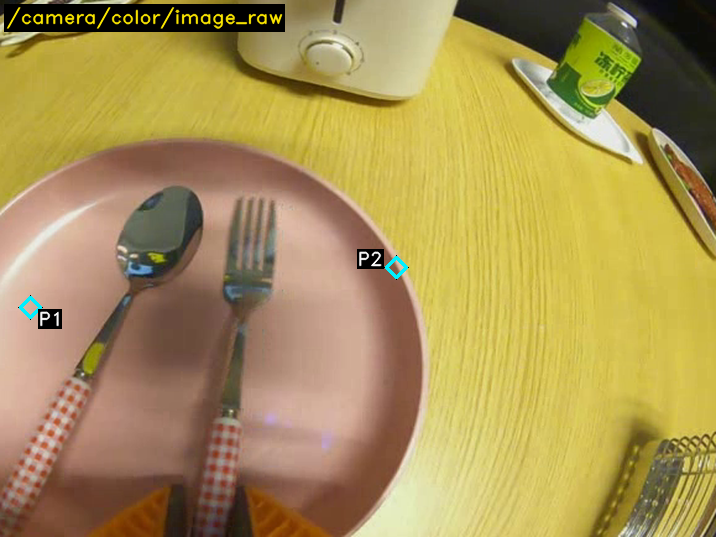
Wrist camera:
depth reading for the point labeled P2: 6.5 in
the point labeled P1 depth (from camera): 5.2 in
